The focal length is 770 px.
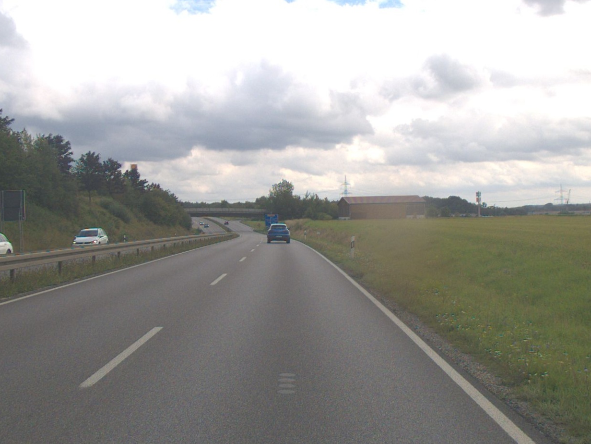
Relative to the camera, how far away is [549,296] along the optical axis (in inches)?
639

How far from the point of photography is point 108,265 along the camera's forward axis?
88.9 feet

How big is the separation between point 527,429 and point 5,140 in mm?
66196

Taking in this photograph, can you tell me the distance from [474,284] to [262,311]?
854cm

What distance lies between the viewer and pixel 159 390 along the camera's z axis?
7161 mm

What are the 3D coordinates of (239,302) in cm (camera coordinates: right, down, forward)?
(-106, 147, 1479)

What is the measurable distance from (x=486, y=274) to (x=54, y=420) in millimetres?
17572

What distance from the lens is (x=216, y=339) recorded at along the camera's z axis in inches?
404

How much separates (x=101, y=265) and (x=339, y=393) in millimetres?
19637

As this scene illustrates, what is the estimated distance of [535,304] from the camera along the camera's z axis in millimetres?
15388

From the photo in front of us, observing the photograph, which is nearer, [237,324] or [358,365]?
[358,365]

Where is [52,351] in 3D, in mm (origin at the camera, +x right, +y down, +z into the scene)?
(-2879, 1458, 9264)

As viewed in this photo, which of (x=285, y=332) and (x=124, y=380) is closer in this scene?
(x=124, y=380)

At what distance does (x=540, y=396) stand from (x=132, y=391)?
368cm

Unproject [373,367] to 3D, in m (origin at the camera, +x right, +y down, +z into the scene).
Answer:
(0.84, 1.48, 8.30)

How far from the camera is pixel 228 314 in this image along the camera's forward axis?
12.9 m

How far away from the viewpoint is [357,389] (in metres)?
7.18

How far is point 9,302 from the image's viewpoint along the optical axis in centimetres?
1514

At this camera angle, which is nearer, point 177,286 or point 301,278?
point 177,286

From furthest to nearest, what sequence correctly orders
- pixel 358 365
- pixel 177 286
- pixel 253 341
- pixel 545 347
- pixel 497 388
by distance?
pixel 177 286
pixel 253 341
pixel 545 347
pixel 358 365
pixel 497 388

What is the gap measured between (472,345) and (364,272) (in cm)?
1374

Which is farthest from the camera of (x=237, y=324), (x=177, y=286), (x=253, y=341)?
(x=177, y=286)

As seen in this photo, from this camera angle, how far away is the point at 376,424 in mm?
5941
